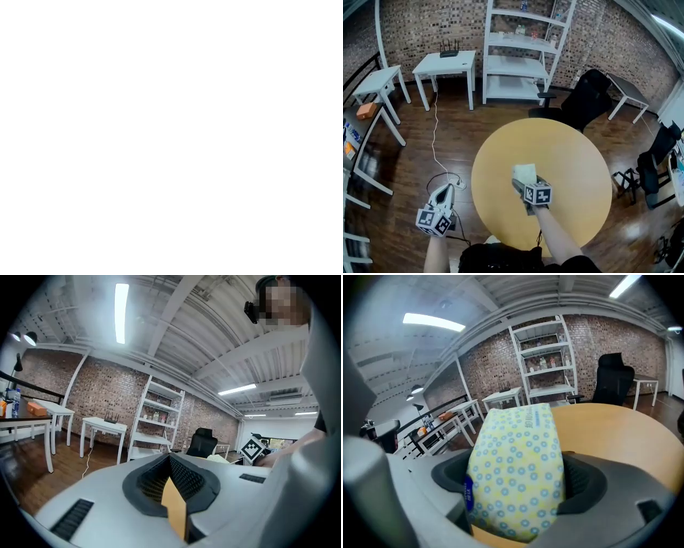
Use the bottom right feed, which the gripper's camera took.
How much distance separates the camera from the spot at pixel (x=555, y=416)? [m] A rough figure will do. 0.46 meters
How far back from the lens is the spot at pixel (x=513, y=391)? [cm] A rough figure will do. 160 centimeters
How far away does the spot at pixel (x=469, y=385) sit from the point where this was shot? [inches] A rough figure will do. 105 inches
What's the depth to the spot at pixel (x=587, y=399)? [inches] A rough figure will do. 68 inches
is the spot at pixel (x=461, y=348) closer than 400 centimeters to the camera Yes
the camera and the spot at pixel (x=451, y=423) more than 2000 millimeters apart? Yes
